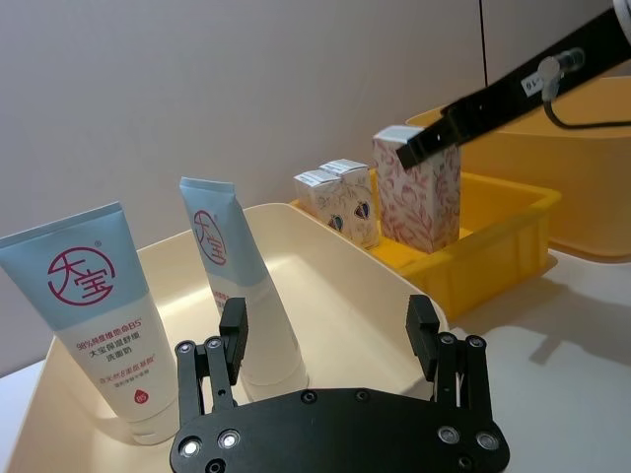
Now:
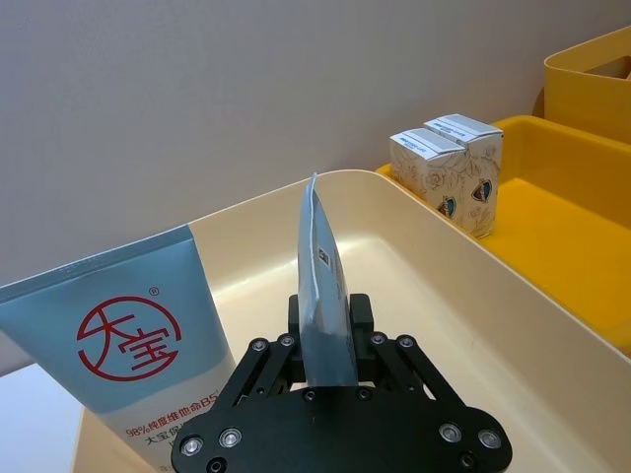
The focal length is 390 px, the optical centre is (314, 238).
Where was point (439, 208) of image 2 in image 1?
[330, 224]
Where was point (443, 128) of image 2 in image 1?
[329, 167]
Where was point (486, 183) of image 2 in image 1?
[364, 204]
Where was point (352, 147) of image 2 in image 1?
[269, 187]
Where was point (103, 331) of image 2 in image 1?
[64, 269]
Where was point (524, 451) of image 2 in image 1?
[371, 371]
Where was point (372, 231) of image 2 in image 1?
[289, 251]
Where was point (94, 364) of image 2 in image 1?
[57, 291]
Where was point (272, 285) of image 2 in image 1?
[210, 297]
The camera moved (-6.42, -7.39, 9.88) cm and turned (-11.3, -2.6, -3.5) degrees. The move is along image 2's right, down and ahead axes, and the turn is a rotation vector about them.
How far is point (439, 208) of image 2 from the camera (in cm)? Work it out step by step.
Same point in image 1: (330, 224)
Lens distortion: small
Corrected for the turn = (330, 224) rotated by (11.3, 2.6, 3.5) degrees = (352, 147)
Shift in x = 352 - 439 = -87 px
Pixels from centre = 352 - 314 = 38 px
Depth = (focal length * move right - pixels from centre * move ahead) / shift = (390 * (-6.42) - 38 * 9.88) / (-87) = (-2503.8 - 375.44) / (-87) = -2879.24 / (-87) = 33.1 cm
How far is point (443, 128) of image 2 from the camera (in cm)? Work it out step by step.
Same point in image 1: (329, 167)
Lens distortion: small
Corrected for the turn = (329, 167) rotated by (11.3, 2.6, 3.5) degrees = (355, 85)
Shift in x = 355 - 443 = -88 px
Pixels from centre = 355 - 314 = 41 px
Depth = (focal length * move right - pixels from centre * move ahead) / shift = (390 * (-6.42) - 41 * 9.88) / (-88) = (-2503.8 - 405.08) / (-88) = -2908.88 / (-88) = 33.1 cm
